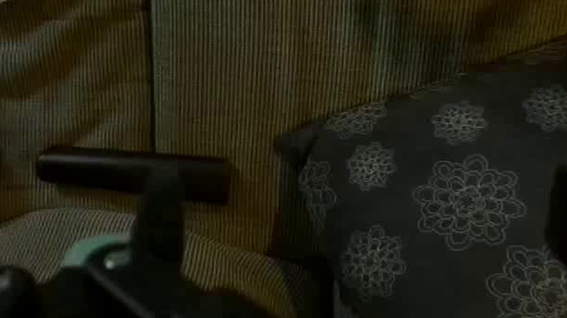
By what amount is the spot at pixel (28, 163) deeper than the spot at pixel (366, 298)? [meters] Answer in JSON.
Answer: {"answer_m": 0.169}
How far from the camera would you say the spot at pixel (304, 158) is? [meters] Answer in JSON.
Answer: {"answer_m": 0.804}
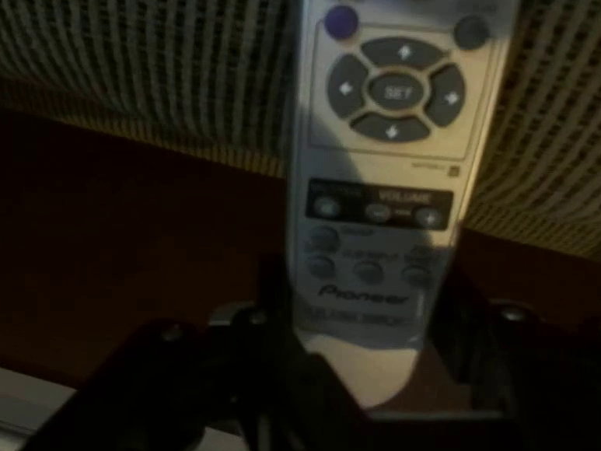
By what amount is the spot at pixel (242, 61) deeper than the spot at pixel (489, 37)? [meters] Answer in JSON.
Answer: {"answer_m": 0.039}
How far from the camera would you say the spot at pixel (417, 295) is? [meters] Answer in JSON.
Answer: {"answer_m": 0.148}
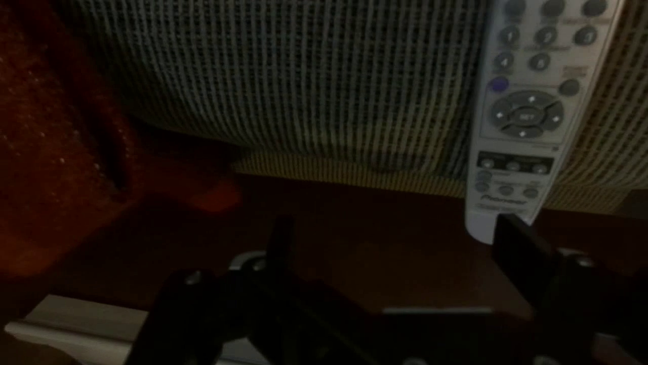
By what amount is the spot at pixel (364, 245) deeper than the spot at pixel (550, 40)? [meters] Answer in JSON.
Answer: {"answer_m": 0.266}
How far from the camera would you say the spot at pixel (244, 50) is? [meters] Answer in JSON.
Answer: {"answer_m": 0.182}
